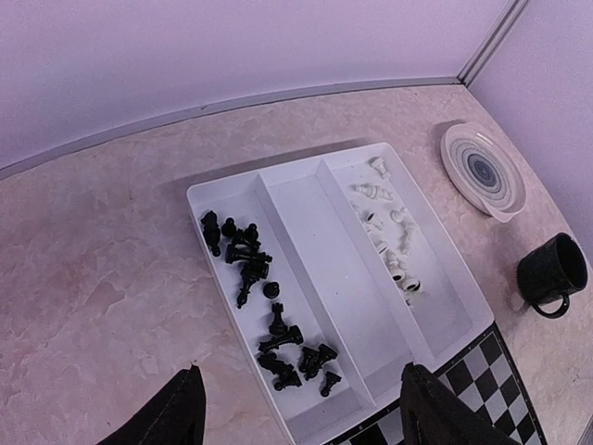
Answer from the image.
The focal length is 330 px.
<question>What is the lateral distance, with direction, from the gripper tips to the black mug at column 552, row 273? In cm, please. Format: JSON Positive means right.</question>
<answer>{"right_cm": 34.2}</answer>
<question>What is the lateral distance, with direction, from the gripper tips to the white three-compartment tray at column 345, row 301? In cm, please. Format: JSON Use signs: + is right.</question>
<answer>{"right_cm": 4.9}</answer>
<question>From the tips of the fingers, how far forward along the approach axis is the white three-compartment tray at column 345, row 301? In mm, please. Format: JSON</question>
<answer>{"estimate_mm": 198}</answer>
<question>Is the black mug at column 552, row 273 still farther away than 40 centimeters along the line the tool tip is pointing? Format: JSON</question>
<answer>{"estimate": false}</answer>
